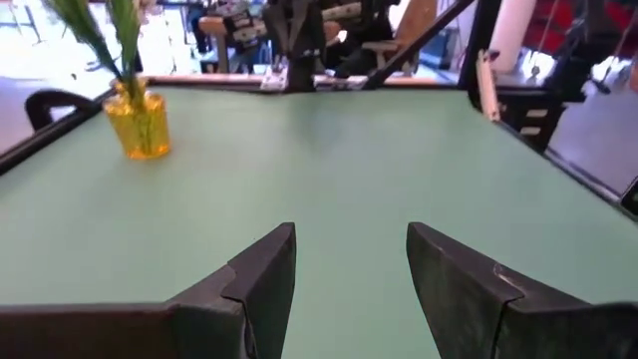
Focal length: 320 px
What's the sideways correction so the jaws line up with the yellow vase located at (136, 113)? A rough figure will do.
Left 0.25 metres.

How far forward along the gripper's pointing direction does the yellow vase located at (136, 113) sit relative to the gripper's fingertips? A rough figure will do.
0.32 metres.

